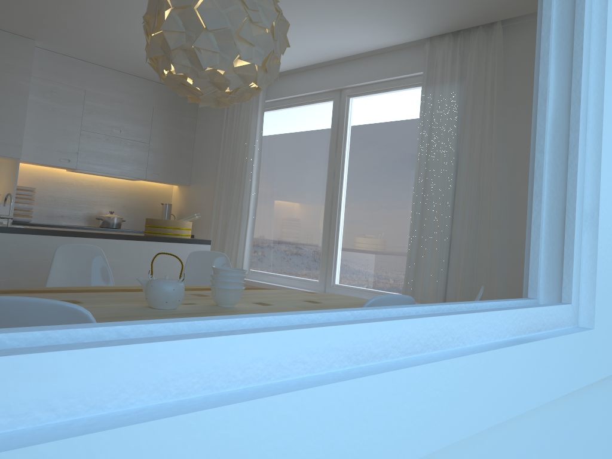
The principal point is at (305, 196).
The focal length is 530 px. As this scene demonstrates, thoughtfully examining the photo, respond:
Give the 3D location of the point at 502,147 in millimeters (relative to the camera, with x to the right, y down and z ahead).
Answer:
(1380, -343, 3717)

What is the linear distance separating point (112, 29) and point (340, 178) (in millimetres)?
2412

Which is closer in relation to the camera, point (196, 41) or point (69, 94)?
point (196, 41)

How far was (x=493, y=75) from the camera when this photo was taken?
3.83m

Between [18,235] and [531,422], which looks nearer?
[531,422]

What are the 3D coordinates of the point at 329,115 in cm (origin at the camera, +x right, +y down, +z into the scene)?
(22, -78, 515)

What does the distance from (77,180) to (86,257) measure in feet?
11.0

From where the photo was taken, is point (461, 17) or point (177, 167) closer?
point (461, 17)

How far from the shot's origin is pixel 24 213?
531cm

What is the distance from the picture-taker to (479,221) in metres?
3.77

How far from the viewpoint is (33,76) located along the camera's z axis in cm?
525

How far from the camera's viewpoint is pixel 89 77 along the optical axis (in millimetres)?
5659

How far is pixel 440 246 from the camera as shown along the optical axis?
3.89m

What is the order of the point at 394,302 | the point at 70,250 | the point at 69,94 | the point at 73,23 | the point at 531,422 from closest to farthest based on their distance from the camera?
the point at 531,422
the point at 394,302
the point at 70,250
the point at 73,23
the point at 69,94

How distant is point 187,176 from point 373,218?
283 centimetres

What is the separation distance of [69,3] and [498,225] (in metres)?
3.64

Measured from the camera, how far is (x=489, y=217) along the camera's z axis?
372cm

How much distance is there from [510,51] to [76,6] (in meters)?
3.35

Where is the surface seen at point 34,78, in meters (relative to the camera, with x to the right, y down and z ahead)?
(-2.70, -1.17, 5.26)

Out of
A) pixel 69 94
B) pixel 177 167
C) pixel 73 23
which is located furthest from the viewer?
pixel 177 167

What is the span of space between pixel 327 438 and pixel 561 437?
520 millimetres

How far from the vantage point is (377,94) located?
15.6 feet

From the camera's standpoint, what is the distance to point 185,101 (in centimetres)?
650
